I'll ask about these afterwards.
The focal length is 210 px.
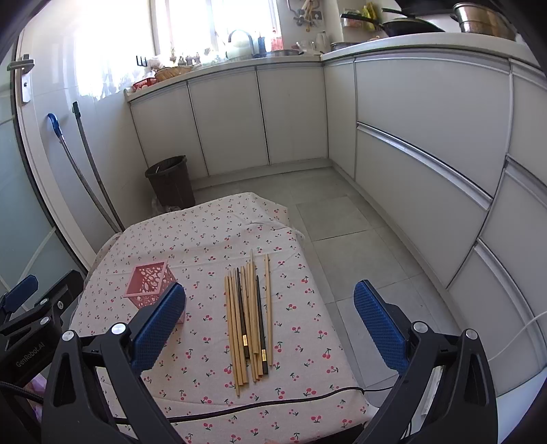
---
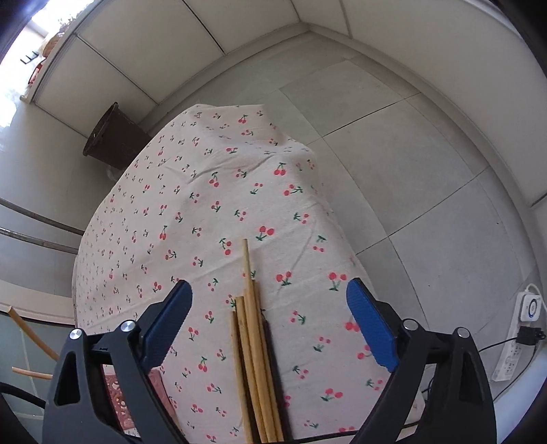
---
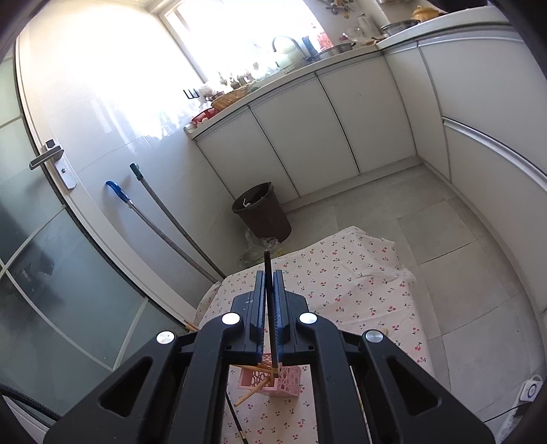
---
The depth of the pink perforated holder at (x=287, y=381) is 11.7 inches.
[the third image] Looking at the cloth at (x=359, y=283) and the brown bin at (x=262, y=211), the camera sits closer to the cloth.
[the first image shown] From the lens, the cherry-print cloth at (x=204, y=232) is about 21.4 inches away.
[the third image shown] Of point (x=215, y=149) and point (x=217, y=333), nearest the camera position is point (x=217, y=333).
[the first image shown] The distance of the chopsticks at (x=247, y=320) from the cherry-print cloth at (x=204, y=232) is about 11.4 inches.
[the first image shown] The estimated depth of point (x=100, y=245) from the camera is 26.6 inches.
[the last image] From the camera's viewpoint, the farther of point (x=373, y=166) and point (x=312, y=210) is point (x=312, y=210).
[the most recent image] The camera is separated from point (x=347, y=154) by 43.4 inches.
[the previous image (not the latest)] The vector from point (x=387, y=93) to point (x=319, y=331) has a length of 25.7 inches.
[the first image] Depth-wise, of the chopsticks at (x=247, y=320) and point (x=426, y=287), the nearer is the chopsticks at (x=247, y=320).
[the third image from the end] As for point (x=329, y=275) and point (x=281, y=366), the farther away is point (x=329, y=275).
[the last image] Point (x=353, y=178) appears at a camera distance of 46.9 inches.
